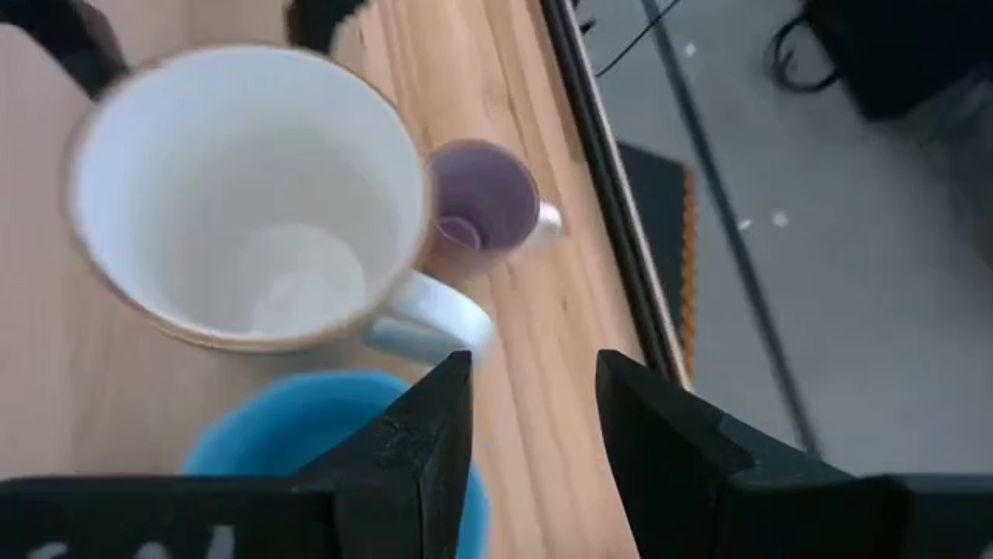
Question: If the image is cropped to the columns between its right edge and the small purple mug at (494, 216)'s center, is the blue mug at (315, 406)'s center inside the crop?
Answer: no

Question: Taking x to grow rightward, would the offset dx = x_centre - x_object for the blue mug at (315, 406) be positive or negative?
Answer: positive

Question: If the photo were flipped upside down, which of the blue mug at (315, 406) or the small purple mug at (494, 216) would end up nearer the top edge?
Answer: the blue mug

